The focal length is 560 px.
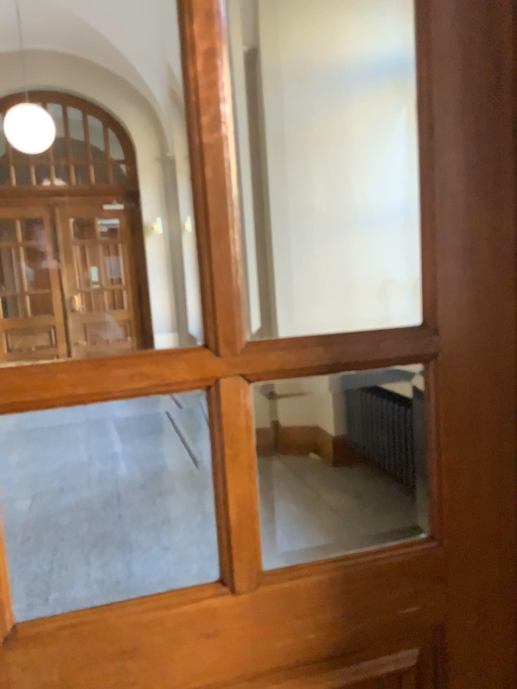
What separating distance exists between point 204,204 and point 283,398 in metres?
4.04

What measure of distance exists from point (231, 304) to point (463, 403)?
0.44 metres

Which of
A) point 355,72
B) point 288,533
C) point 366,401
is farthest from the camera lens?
point 355,72

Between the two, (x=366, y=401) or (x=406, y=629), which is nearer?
(x=406, y=629)

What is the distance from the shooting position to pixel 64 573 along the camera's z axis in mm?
3051

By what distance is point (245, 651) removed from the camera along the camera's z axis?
0.89 m

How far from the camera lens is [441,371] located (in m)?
0.95

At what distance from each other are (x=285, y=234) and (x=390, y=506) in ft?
7.29

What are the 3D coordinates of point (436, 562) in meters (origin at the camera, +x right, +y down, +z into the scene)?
(0.31, 0.39, 0.98)

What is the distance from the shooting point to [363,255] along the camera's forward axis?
447cm

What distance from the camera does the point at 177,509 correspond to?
12.0 ft

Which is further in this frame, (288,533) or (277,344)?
(288,533)

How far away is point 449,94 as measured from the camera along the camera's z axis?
0.90m

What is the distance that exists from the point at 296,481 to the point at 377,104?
288 cm

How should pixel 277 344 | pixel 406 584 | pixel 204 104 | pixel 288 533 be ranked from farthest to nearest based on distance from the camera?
pixel 288 533
pixel 406 584
pixel 277 344
pixel 204 104

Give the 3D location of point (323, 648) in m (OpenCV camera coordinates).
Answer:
(0.11, 0.52, 0.94)

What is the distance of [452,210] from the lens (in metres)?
0.92

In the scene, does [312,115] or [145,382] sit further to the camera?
[312,115]

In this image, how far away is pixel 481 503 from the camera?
1001 mm

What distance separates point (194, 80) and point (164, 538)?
2992 millimetres

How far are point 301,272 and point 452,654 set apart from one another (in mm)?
3706

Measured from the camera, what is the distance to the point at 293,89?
14.3 ft

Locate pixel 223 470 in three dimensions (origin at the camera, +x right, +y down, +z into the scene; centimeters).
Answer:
(-5, 21, 87)
